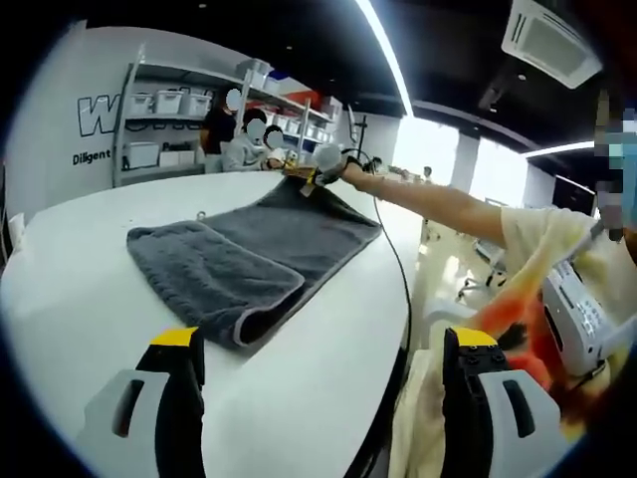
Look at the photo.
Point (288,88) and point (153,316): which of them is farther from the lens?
point (288,88)
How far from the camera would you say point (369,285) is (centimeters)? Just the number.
31.9
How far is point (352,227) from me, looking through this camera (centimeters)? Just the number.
55.1
